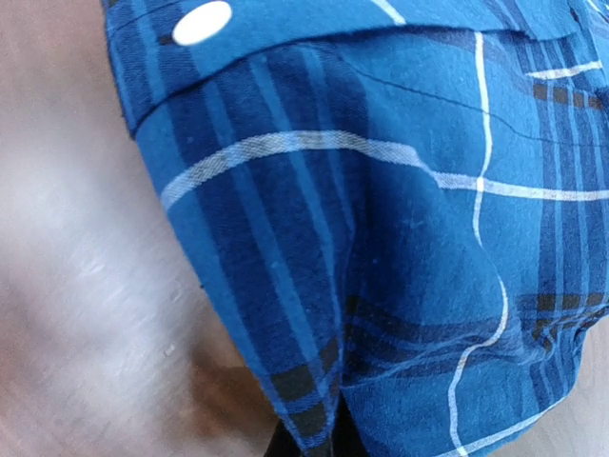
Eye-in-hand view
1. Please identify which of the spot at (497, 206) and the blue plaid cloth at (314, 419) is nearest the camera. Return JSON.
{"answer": "blue plaid cloth at (314, 419)"}
